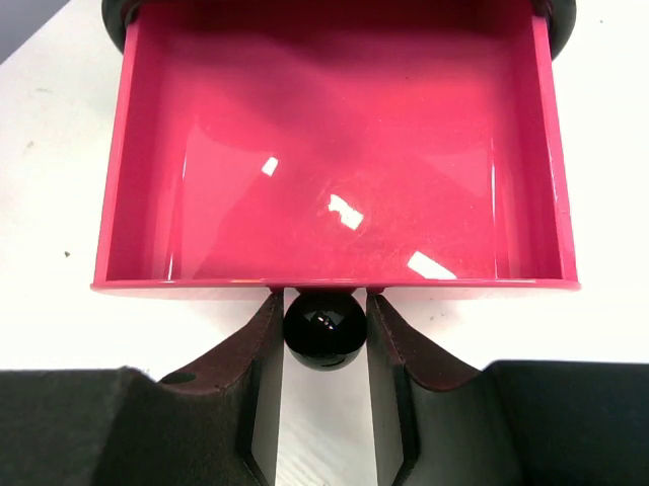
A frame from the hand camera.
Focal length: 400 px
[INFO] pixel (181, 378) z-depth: 7 cm
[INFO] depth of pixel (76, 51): 31 cm
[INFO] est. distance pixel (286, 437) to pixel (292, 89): 18 cm
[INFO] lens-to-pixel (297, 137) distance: 19 cm
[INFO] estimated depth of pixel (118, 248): 15 cm
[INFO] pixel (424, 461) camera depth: 6 cm
